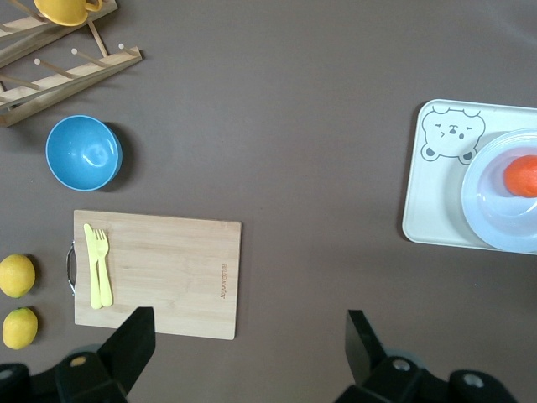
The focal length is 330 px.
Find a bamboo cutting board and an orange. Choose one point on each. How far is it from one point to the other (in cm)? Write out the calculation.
Bamboo cutting board: pixel (174, 264), depth ≈ 63.5 cm
Orange: pixel (521, 172), depth ≈ 55.0 cm
Offset across the image ≈ 64.0 cm
Depth offset = 63.5 - 55.0 = 8.5 cm
Distance = sqrt(offset across the image^2 + depth offset^2) = sqrt(64.0^2 + 8.5^2) = 64.6 cm
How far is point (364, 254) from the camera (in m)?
0.630
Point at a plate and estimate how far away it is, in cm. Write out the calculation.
Location: (502, 217)
Edges: (498, 137), (498, 248)
Apparent span = 248 - 137 = 111 px
True span ≈ 20.9 cm
Depth = focal length * true span / apparent span = 330 * 20.9 / 111 = 62.1 cm
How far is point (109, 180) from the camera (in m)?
0.589
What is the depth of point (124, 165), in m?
0.629
